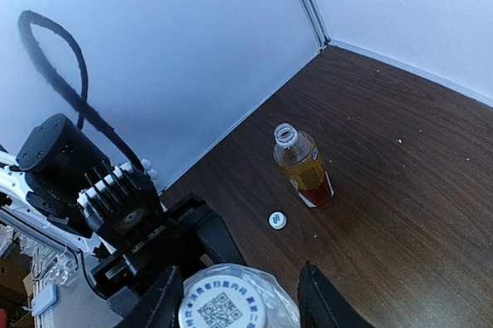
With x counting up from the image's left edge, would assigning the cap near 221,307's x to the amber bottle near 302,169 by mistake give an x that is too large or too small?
Too small
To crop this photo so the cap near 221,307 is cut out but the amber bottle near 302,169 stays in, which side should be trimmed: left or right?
Left
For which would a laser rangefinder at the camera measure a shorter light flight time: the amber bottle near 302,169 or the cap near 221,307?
The cap
